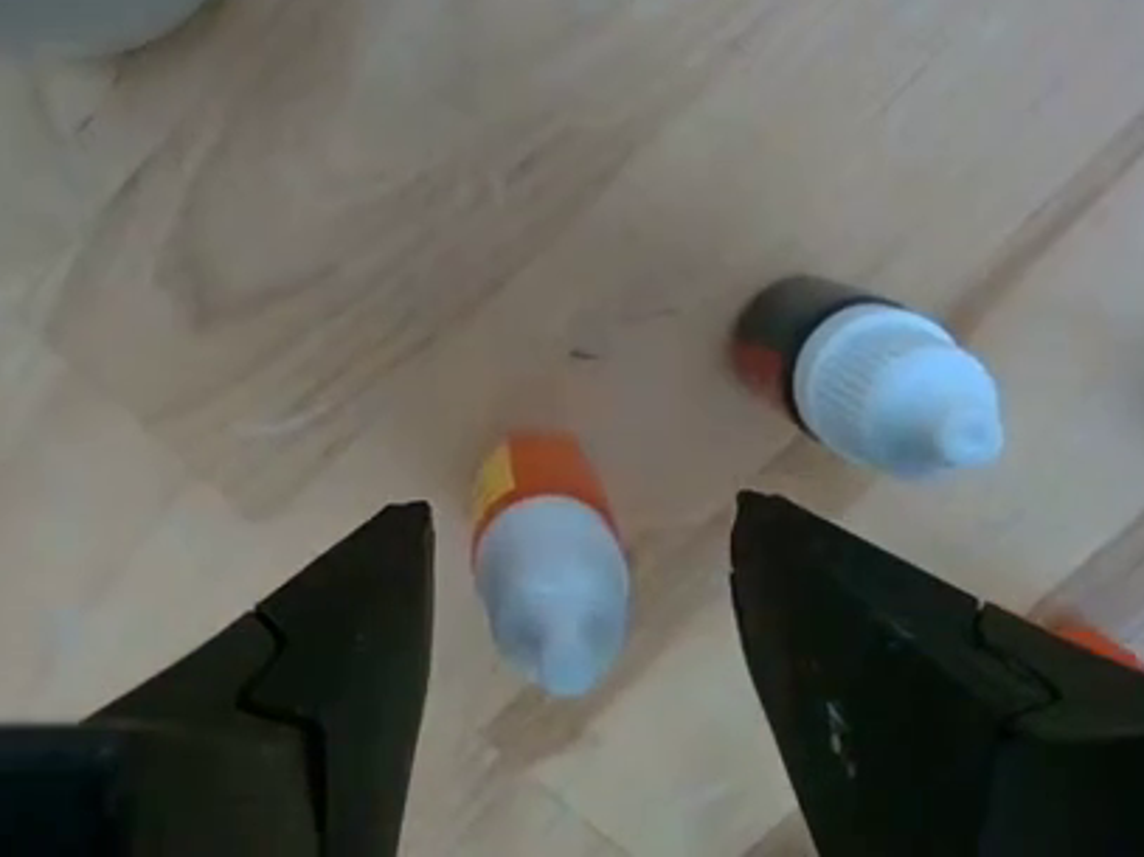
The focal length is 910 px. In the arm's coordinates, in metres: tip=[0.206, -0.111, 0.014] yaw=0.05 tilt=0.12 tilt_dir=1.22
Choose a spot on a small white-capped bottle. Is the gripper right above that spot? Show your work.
Small white-capped bottle: at (549, 560)
Going straight down, the gripper lands at: (575, 520)
Gap right in the image: about -0.005 m
Gap up in the image: about 0.002 m
Image right, in the arm's axes = (cos(yaw), sin(yaw)) = (cos(0.05), sin(0.05)) = (0.999, 0.050)
Image up, in the arm's axes = (-sin(yaw), cos(yaw)) = (-0.050, 0.999)
Move = gap right * image right + gap up * image up = -0.005 * (0.999, 0.050) + 0.002 * (-0.050, 0.999) = (-0.005, 0.002) m
Target = tip + move = (0.206, -0.111) + (-0.005, 0.002) = (0.201, -0.109) m
Distance to move = sqrt((-0.005)^2 + 0.002^2) = 0.005 m
Lined up (within 0.02 m)? 0.005 < 0.02, so yes
